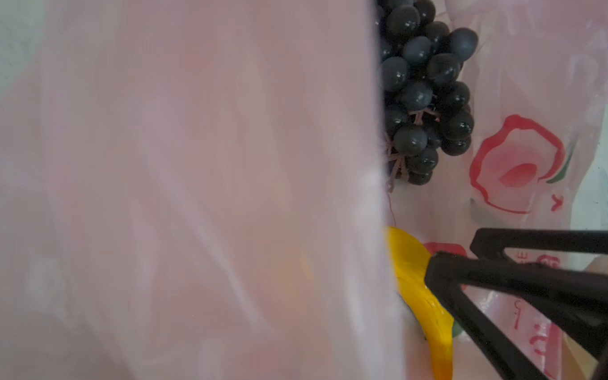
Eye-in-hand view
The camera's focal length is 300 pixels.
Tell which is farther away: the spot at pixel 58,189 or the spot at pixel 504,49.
The spot at pixel 504,49.
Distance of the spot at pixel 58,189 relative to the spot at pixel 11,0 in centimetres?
roughly 7.8 centimetres
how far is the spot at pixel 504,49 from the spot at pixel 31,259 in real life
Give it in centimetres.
approx 26.0 centimetres
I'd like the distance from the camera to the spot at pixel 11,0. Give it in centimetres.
Depth: 11.3 centimetres.
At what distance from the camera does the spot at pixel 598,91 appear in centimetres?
I'd say 18.3 centimetres.
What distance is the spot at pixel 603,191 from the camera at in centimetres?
Somewhere near 47.7 centimetres.
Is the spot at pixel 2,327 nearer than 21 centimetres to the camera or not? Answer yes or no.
Yes.
